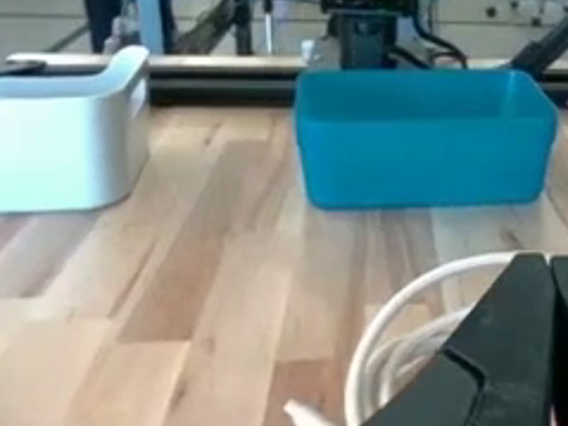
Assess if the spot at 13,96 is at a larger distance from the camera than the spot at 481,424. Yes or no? Yes.
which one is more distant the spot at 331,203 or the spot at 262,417 The spot at 331,203.
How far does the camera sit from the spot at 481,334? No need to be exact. 0.08 m.
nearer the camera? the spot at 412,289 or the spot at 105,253 The spot at 412,289.
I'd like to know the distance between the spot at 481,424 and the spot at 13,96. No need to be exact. 0.64 m.
